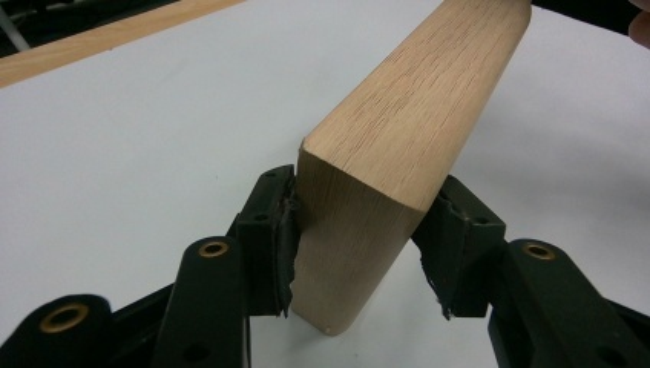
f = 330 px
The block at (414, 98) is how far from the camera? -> 0.092 m.
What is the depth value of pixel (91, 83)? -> 0.285 m.
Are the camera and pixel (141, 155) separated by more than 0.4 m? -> No.
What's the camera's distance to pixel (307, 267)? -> 0.117 m.
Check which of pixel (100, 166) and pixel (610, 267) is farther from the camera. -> Pixel (100, 166).
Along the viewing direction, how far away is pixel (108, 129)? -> 0.250 m.
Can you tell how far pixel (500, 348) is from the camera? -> 0.068 m.
